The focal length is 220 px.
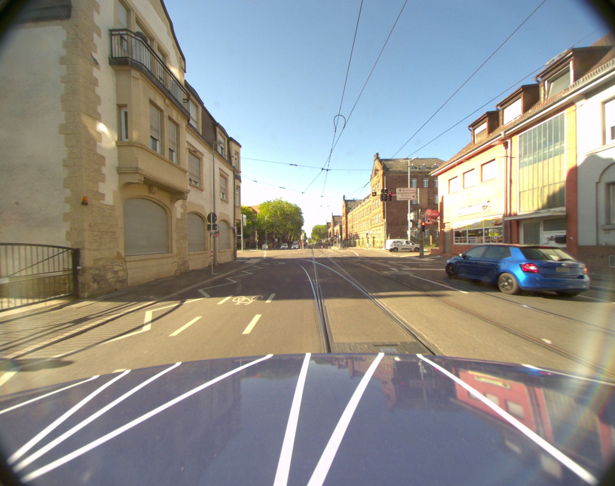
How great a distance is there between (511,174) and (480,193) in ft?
7.71

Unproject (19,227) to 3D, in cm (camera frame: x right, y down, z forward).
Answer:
(-852, -51, 635)

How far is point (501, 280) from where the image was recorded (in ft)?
20.2

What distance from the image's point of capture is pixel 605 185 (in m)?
8.43

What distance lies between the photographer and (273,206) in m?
70.2

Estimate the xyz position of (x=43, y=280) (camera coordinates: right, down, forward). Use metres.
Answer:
(-7.80, 1.03, 6.35)

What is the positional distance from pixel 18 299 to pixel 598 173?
67.5 ft

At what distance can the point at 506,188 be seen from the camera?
12441mm

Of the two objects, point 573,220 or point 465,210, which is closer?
point 573,220

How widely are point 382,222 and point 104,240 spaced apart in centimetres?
4962

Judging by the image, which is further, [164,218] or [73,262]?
[164,218]

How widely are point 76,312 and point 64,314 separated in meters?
0.21

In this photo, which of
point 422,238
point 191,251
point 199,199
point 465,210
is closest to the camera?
point 191,251

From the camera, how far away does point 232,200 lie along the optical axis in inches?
761

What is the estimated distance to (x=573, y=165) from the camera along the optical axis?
9330 mm

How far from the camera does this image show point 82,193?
6374 mm

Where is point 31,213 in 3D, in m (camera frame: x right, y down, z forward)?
(-8.15, -0.92, 6.35)

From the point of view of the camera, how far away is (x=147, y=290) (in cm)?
799

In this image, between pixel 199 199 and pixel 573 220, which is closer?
pixel 573 220

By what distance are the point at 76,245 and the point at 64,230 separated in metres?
0.57

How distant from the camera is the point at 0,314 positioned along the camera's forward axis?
5349mm

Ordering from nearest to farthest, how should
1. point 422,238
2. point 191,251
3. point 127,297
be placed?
point 127,297 < point 191,251 < point 422,238

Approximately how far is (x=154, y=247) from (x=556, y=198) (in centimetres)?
1850
